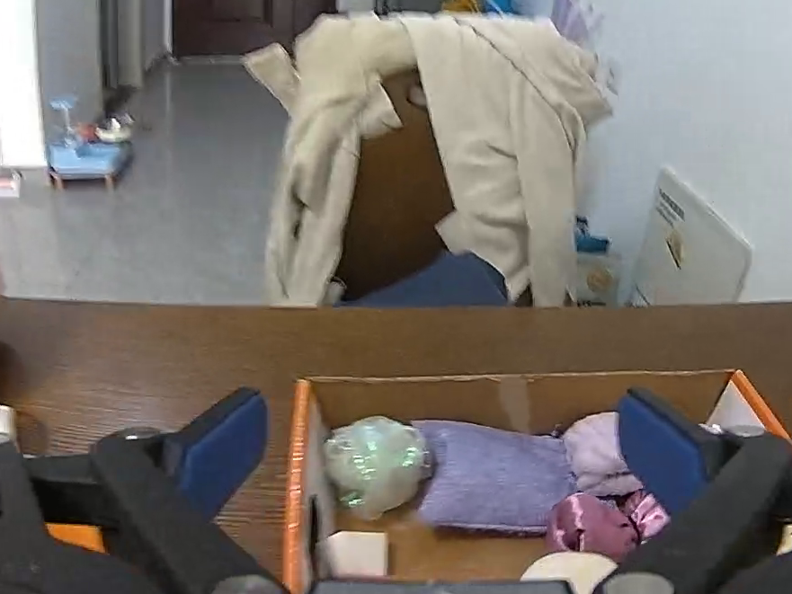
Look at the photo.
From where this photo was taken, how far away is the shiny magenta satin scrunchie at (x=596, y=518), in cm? 35.9 cm
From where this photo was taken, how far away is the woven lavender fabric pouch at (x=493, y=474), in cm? 40.9 cm
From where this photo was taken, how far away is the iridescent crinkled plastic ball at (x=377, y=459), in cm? 39.3 cm
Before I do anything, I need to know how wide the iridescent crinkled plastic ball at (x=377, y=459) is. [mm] 65 mm
